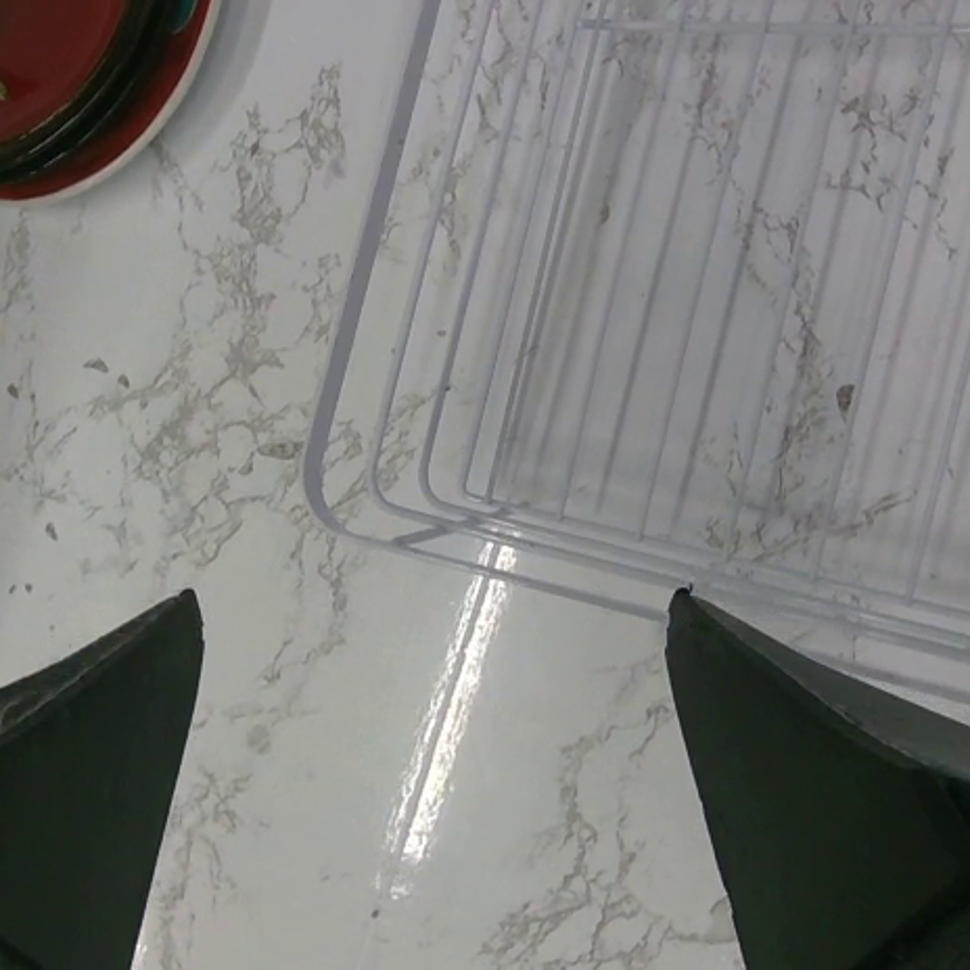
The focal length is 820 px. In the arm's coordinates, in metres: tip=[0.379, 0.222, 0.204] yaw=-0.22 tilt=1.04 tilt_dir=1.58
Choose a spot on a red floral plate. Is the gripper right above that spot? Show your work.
Red floral plate: at (166, 84)
Where the gripper would land: (613, 614)
Gap right in the image ≈ -0.196 m
Gap up in the image ≈ 0.255 m
Image right, in the arm's axes = (cos(yaw), sin(yaw)) = (cos(-0.22), sin(-0.22)) = (0.976, -0.218)
Image up, in the arm's axes = (-sin(yaw), cos(yaw)) = (0.218, 0.976)
Move = gap right × image right + gap up × image up = -0.196 × (0.976, -0.218) + 0.255 × (0.218, 0.976) = (-0.136, 0.292) m
New position = tip + move = (0.379, 0.222) + (-0.136, 0.292) = (0.243, 0.514) m
Distance to move = √((-0.136)² + 0.292²) = 0.322 m
Lined up (within 0.02 m)? 0.322 ≥ 0.02, so no
